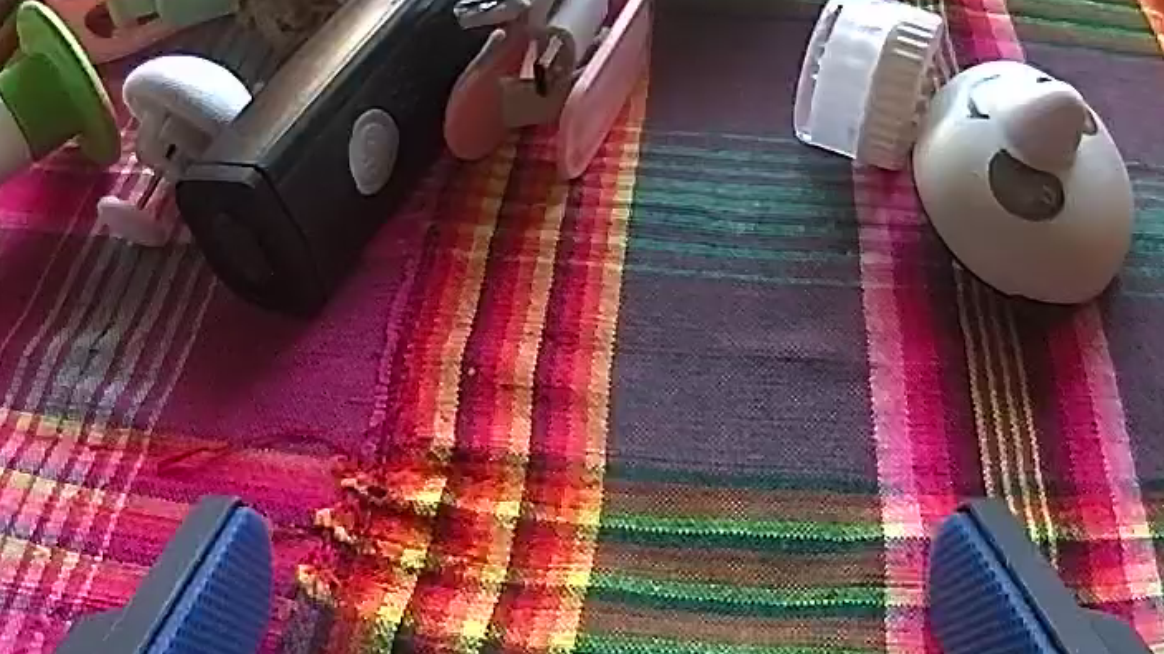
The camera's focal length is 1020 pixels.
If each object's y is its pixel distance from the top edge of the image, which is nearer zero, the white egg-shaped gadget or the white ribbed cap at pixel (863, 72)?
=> the white ribbed cap
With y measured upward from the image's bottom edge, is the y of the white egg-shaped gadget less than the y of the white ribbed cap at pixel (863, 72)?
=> yes
